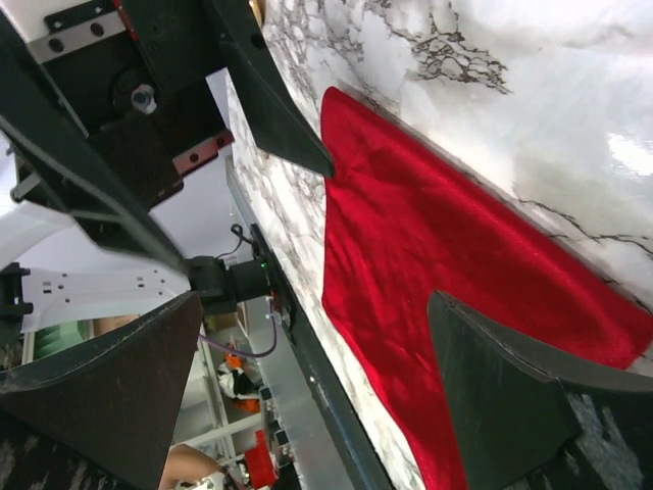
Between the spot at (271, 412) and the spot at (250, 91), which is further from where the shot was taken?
The spot at (271, 412)
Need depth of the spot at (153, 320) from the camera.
11.2 cm
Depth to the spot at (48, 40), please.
18.0 cm
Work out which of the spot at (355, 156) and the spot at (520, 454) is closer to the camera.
The spot at (520, 454)
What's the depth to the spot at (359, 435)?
46.0 cm
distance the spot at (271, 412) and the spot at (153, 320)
102.2 cm
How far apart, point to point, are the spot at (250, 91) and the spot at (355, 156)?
9.8 cm
